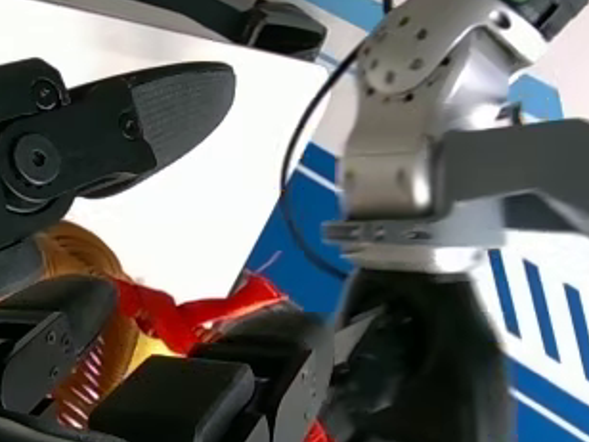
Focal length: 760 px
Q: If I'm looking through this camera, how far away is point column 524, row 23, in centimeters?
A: Maybe 33.5 cm.
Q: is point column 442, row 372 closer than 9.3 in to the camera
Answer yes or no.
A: no
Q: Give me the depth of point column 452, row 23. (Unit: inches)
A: Looks like 13.1 in.
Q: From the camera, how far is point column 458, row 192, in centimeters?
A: Maybe 30.8 cm.
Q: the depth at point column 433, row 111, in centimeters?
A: Around 32.5 cm.
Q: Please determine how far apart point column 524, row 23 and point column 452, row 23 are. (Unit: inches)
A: Roughly 1.2 in.
